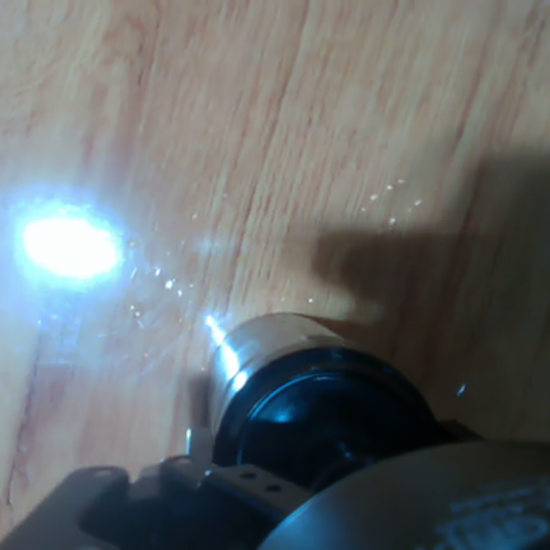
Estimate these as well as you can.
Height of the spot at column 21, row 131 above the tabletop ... 0.00 m
